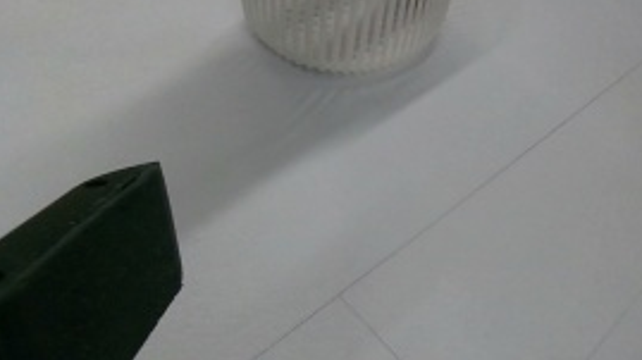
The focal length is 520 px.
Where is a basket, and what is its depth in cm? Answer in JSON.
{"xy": [344, 1], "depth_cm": 24.9}
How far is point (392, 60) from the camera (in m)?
0.293
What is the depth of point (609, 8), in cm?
39.3
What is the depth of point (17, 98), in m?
0.241
